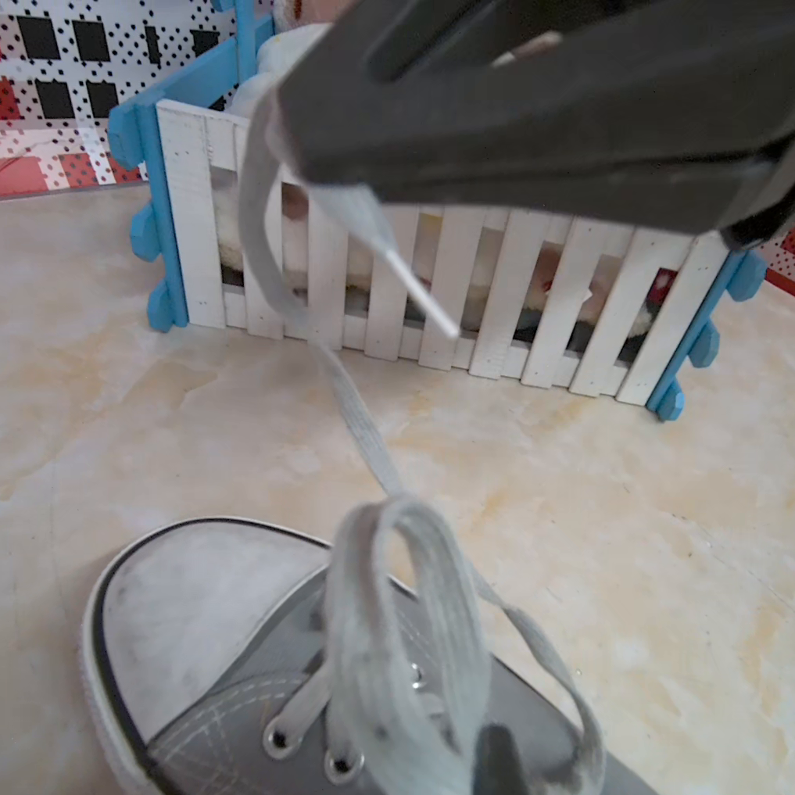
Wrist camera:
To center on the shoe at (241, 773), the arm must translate left.
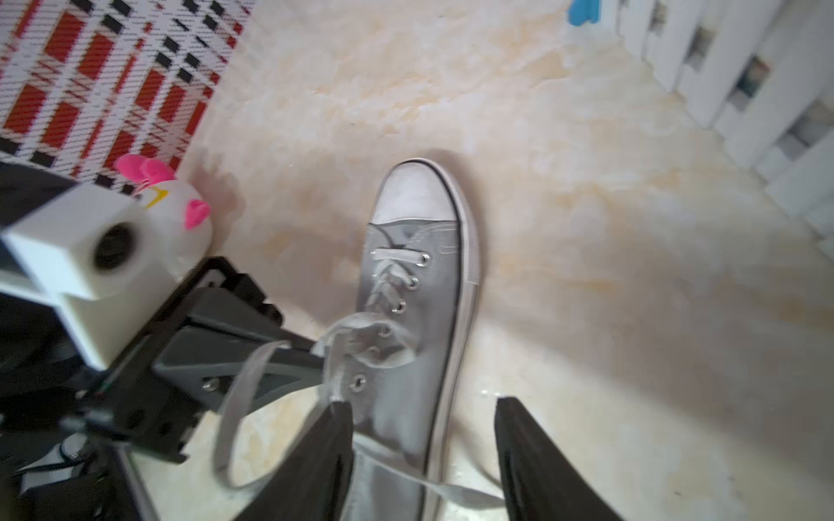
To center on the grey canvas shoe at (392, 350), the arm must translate left.
